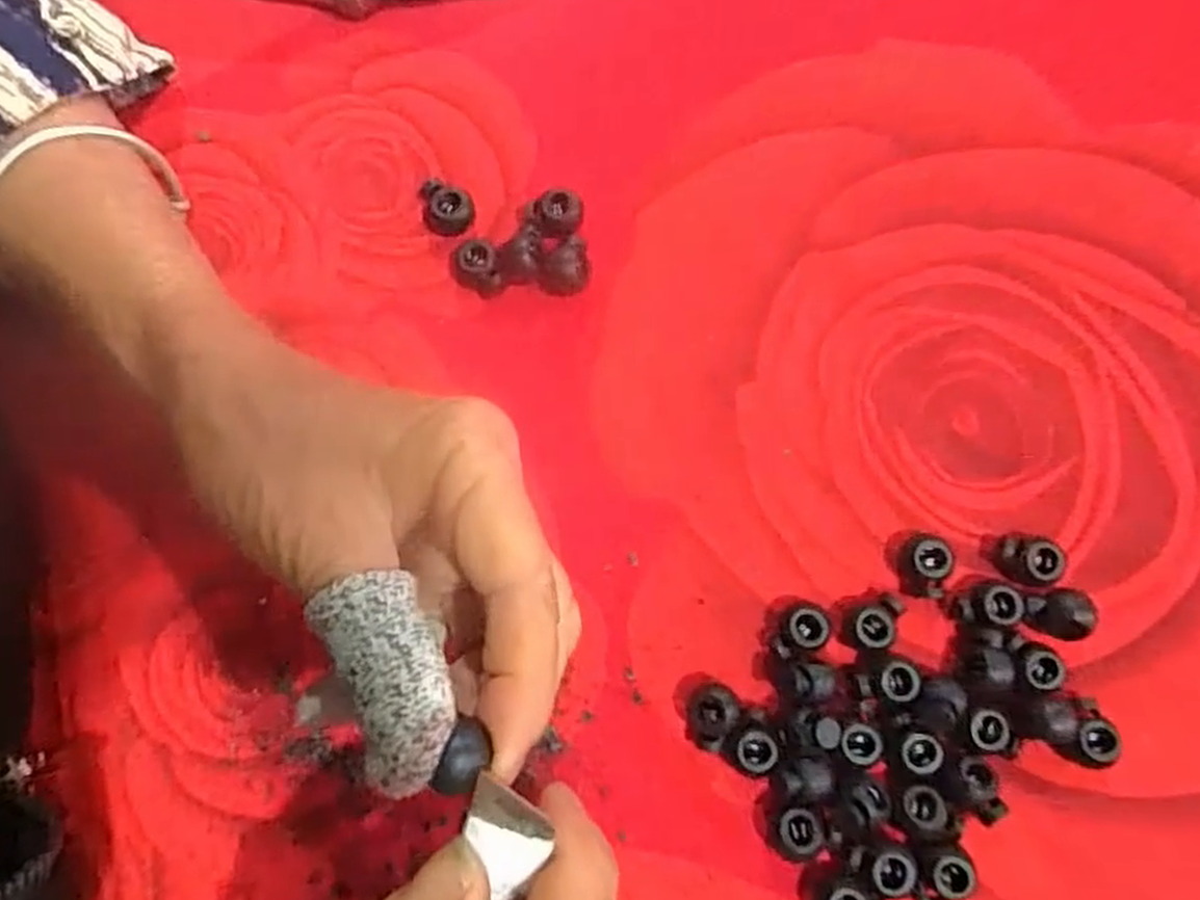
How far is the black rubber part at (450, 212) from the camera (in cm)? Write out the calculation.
Endpoints: (441, 181), (441, 236)
Actual size ≈ 1.8 cm
Size in the image = 236 - 181 = 55 px
Focal length ≈ 830 px
Distance = focal length × actual size / size in the image = 830 × 1.8 / 55 = 27.2 cm
